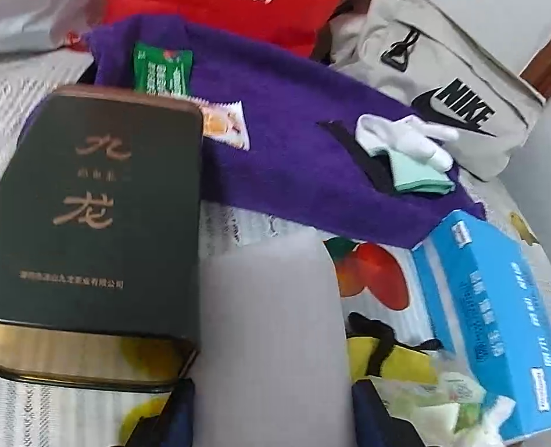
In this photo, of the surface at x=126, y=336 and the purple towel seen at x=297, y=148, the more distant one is the purple towel seen at x=297, y=148.
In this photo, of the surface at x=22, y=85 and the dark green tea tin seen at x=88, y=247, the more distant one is the surface at x=22, y=85.
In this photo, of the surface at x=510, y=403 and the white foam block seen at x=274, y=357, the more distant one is the surface at x=510, y=403.
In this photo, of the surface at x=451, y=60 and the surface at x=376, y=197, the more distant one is the surface at x=451, y=60.
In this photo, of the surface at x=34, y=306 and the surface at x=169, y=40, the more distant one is the surface at x=169, y=40.
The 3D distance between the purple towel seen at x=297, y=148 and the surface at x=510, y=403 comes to 0.230 metres.
